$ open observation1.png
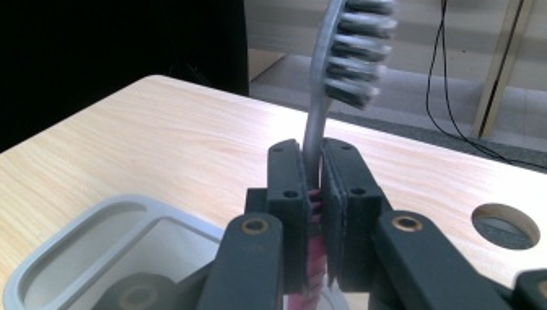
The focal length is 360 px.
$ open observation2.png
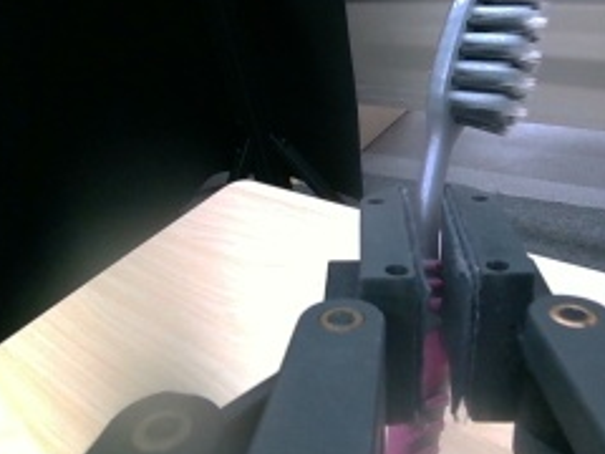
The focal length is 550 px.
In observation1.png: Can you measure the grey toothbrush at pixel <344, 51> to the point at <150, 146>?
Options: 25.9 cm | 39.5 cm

39.5 cm

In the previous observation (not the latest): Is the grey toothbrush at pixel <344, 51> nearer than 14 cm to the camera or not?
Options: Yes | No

Yes

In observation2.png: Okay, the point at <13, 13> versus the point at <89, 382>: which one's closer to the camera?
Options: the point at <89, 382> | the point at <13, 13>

the point at <89, 382>

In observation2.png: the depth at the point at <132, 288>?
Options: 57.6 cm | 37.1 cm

57.6 cm

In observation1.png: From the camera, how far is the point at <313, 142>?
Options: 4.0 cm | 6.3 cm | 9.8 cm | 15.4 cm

9.8 cm

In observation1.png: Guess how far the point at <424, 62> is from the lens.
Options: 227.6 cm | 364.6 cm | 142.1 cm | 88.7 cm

142.1 cm

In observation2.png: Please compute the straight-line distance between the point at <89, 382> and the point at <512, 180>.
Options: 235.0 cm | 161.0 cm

161.0 cm

